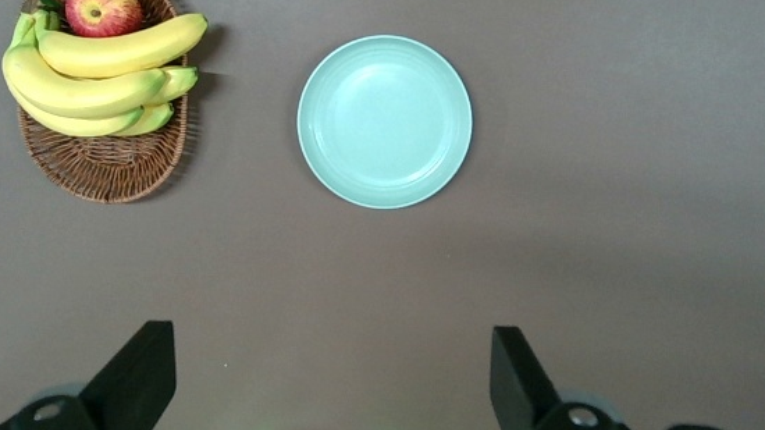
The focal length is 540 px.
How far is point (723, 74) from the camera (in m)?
0.606
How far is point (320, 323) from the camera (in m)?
0.685
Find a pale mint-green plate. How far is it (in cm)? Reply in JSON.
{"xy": [385, 105], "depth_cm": 63.2}
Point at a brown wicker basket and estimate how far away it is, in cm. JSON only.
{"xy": [107, 170], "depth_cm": 65.9}
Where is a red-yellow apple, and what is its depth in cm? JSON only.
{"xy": [105, 7], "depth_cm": 56.7}
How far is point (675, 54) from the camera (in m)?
0.606
